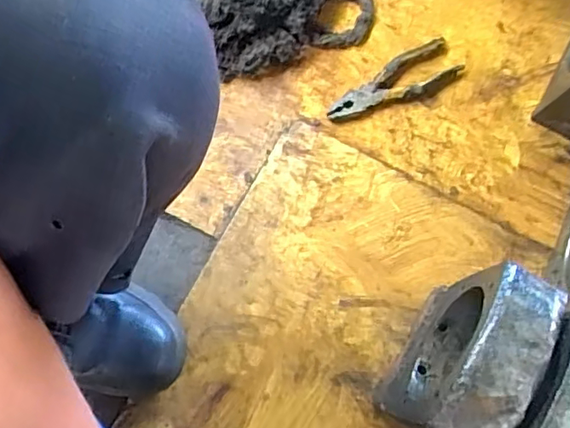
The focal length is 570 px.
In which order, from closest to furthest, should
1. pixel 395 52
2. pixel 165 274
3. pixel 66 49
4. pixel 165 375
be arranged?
pixel 66 49
pixel 165 375
pixel 165 274
pixel 395 52

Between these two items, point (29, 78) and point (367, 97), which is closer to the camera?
point (29, 78)

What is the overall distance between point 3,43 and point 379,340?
495 mm

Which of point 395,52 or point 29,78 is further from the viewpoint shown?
point 395,52

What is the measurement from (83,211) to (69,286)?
5.9 centimetres

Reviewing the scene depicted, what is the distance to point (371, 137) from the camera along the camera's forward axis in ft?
2.242

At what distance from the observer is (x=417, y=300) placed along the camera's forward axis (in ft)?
2.036

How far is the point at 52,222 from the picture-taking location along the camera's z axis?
0.779 ft

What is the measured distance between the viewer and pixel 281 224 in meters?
0.645

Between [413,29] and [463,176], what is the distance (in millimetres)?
193

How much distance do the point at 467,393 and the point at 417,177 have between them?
290 millimetres

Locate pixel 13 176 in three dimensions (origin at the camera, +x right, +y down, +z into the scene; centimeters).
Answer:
(-10.6, -1.4, 22.1)

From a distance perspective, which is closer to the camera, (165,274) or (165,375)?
(165,375)

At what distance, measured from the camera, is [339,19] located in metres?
0.696

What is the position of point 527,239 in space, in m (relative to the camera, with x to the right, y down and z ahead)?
(0.281, 0.029, 0.659)

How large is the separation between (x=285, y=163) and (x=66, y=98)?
478 mm

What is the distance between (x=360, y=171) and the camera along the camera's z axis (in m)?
0.669

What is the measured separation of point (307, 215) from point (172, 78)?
434 mm

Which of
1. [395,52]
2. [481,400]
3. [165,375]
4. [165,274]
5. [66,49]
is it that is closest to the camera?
[66,49]

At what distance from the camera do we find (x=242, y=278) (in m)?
0.628

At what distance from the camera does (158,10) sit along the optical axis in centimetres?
22.3

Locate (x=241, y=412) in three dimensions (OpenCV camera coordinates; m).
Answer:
(-0.045, 0.205, 0.588)

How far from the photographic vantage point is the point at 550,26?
29.07 inches
